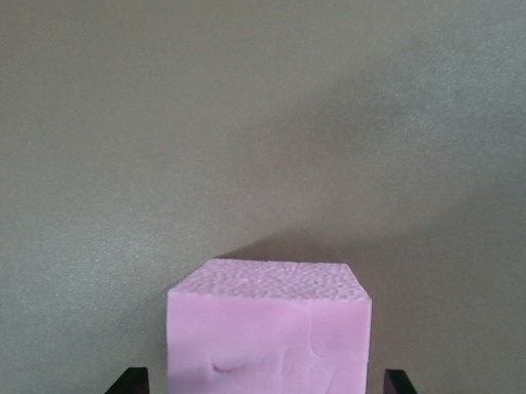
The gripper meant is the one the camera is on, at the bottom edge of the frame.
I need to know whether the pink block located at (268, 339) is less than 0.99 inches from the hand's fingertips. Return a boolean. False
